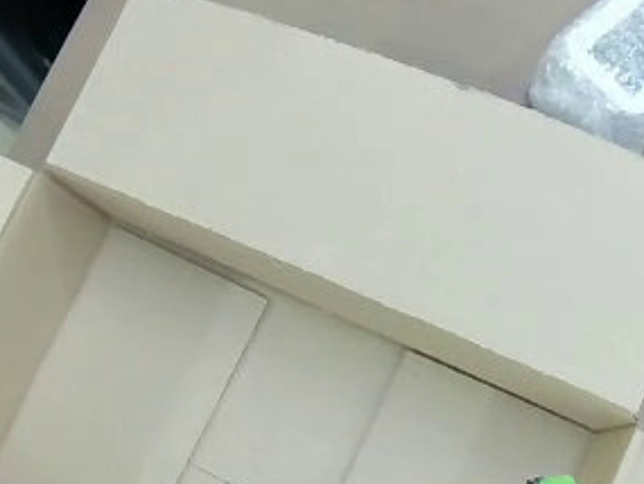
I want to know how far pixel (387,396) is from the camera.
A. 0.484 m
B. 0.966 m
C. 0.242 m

A. 0.484 m

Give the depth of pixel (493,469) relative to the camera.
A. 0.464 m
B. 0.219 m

A. 0.464 m

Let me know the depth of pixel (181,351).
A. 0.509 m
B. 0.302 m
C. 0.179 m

A. 0.509 m

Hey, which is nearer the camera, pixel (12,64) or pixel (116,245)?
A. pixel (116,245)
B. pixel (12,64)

A. pixel (116,245)

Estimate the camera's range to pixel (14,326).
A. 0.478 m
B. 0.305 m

A. 0.478 m

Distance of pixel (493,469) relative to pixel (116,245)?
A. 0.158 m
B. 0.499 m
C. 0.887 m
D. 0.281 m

D. 0.281 m

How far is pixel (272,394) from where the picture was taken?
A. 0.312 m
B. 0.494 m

B. 0.494 m

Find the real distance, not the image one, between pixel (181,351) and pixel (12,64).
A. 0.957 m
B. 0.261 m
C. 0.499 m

A. 0.957 m

